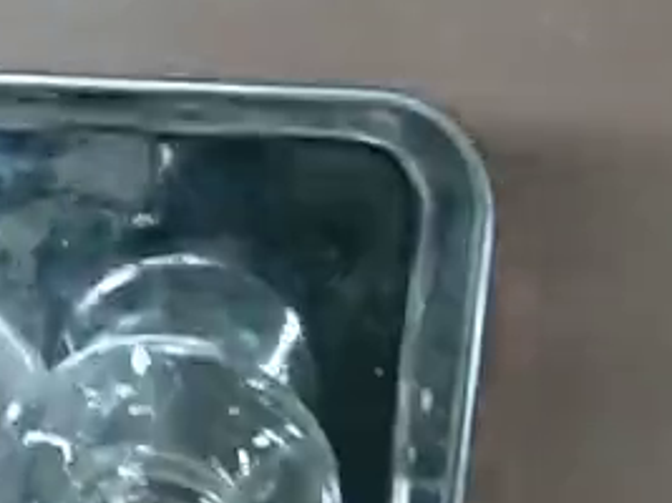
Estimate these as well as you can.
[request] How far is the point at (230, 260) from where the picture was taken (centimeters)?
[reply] 23.4
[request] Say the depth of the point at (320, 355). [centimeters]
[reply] 24.0
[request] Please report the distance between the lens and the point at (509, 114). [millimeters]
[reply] 234
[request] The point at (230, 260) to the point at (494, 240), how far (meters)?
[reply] 0.063
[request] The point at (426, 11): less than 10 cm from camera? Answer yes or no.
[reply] no
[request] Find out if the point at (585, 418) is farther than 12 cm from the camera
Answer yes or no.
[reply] yes
